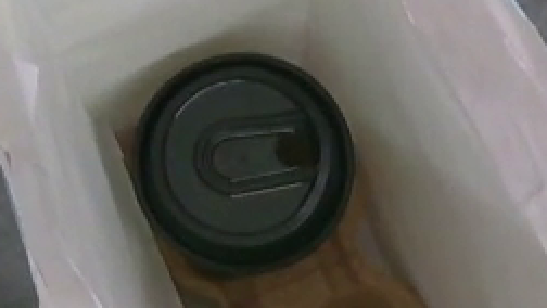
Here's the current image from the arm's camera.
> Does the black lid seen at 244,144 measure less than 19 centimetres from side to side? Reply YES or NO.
YES
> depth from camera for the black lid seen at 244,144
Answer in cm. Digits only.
33.5
